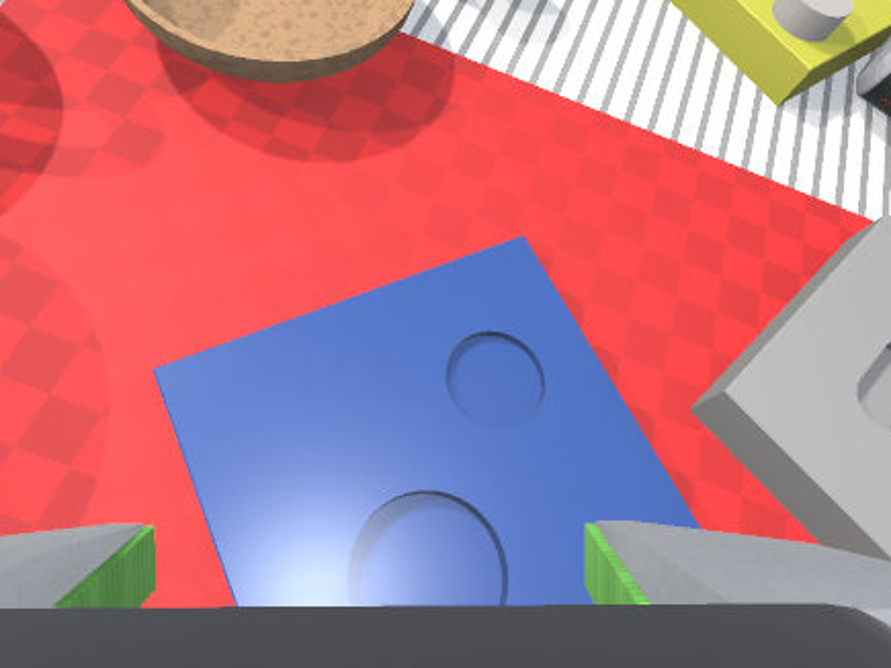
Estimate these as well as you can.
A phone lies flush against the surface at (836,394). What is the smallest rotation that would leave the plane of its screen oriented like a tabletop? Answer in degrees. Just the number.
0

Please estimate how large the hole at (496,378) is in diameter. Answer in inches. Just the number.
1.1

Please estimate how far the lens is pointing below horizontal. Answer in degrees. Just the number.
64

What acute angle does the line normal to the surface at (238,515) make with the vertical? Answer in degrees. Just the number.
0

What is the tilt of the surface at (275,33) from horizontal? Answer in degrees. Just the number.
0

